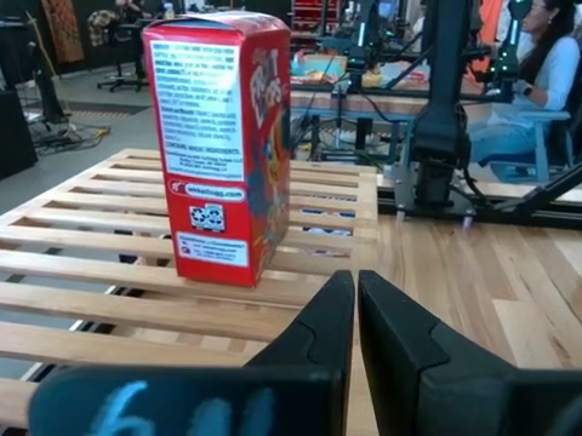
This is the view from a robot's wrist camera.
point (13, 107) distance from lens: 122.9 in
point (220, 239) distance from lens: 7.4 in
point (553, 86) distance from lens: 67.9 in
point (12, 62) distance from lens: 143.2 in
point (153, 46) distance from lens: 5.9 in
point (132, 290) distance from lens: 8.7 in
